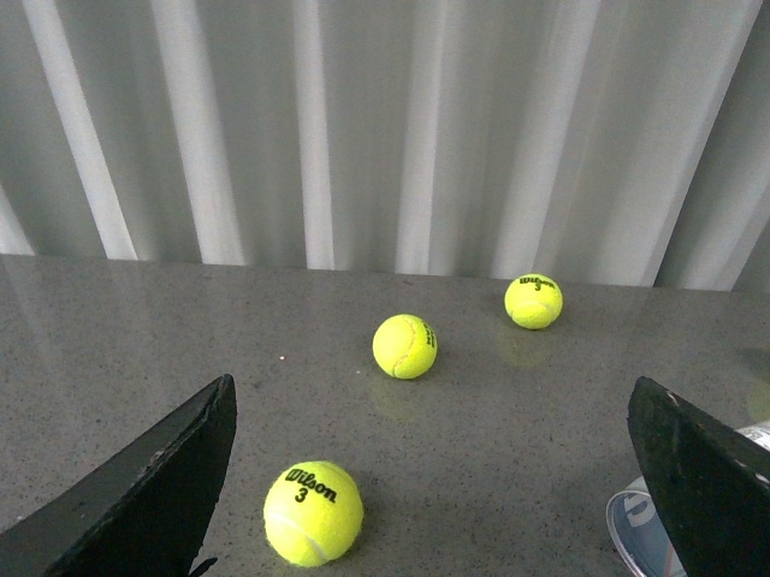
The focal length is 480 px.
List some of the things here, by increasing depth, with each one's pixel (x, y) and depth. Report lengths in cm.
1. yellow tennis ball: [313, 512], 30.7 cm
2. yellow tennis ball: [404, 346], 47.4 cm
3. yellow tennis ball: [534, 301], 57.3 cm

